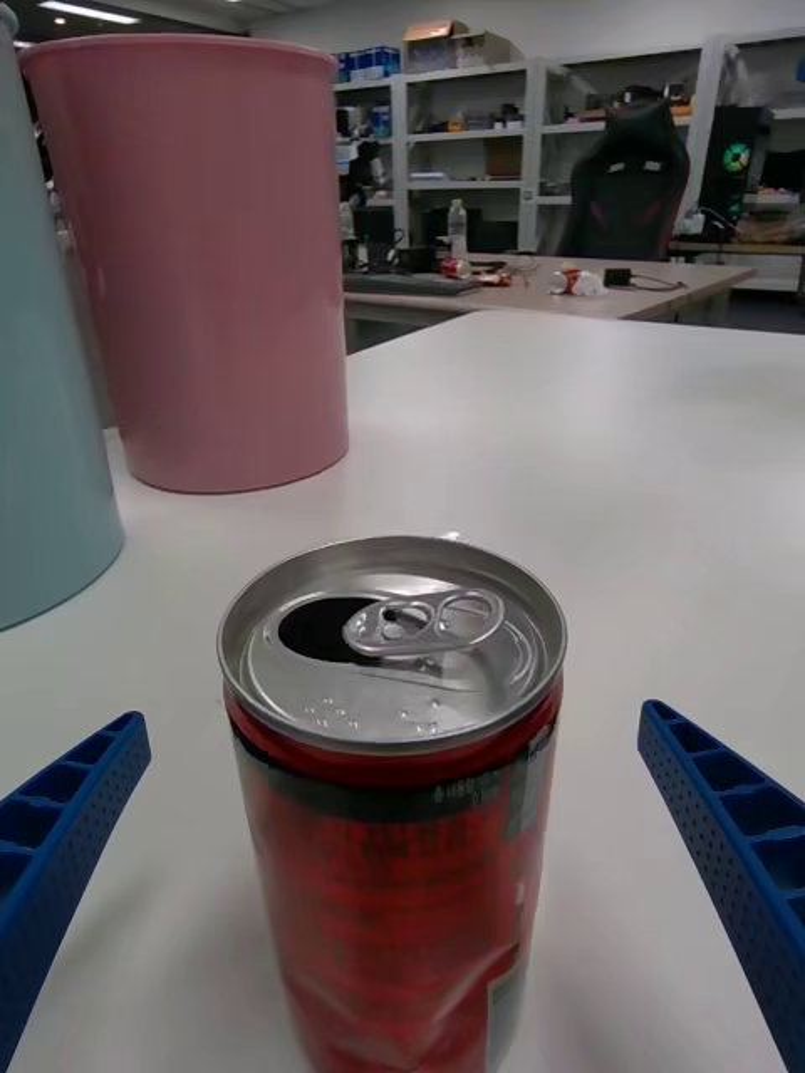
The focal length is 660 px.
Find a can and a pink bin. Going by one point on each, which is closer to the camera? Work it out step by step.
Can: at (394, 746), depth ~ 8.1 cm
Pink bin: at (202, 218), depth ~ 31.9 cm
Compare the depths: 8.1 < 31.9
Answer: can
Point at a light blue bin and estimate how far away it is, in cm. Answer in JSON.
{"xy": [59, 520], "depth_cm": 28.4}
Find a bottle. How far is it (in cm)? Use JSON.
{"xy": [457, 222], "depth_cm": 230.1}
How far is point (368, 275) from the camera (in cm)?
194.5
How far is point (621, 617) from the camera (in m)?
0.274
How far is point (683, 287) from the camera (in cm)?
166.9
